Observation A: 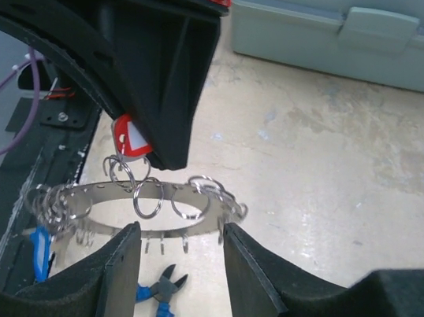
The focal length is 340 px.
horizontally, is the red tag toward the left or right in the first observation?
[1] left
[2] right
[1] left
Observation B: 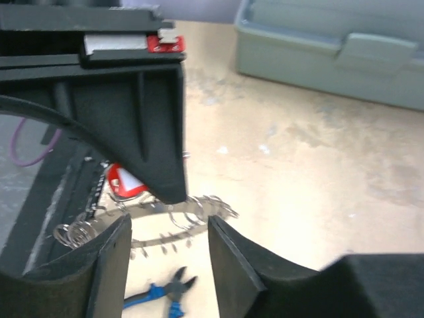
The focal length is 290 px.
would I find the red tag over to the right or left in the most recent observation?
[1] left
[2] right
[1] left
